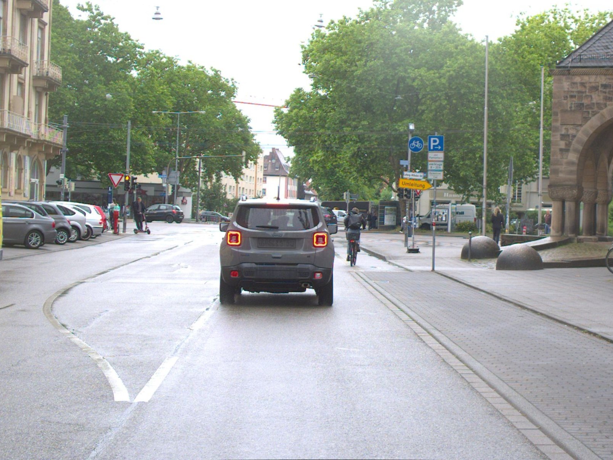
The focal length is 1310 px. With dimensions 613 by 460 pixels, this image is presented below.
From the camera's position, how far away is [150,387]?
436 inches

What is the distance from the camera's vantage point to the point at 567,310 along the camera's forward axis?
781 inches

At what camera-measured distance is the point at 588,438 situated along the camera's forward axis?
28.9 ft

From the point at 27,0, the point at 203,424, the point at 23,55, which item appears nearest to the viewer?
the point at 203,424

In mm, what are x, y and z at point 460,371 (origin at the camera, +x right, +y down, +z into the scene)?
(1459, 1332, 12445)

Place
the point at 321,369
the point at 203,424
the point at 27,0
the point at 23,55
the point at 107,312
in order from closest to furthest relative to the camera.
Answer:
the point at 203,424 → the point at 321,369 → the point at 107,312 → the point at 23,55 → the point at 27,0

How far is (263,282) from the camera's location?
64.9ft

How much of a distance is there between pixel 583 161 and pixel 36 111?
1349 inches

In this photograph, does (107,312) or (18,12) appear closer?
(107,312)

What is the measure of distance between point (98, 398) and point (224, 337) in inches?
193

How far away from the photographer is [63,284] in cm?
2433

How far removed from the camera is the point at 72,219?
48497 mm

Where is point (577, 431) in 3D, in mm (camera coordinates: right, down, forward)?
(1903, 1404, 9220)

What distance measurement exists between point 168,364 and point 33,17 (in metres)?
59.3

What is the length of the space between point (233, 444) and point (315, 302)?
12527 mm

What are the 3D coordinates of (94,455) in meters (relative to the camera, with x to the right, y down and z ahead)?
(-1.29, 1.36, 8.03)

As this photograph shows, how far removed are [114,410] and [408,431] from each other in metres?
2.29

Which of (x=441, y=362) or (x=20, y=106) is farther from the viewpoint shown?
(x=20, y=106)

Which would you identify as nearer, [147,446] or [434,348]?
[147,446]

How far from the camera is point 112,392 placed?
10682mm

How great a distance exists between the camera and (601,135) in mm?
47296

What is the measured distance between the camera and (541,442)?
28.5 ft

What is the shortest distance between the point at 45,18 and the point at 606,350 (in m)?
61.5
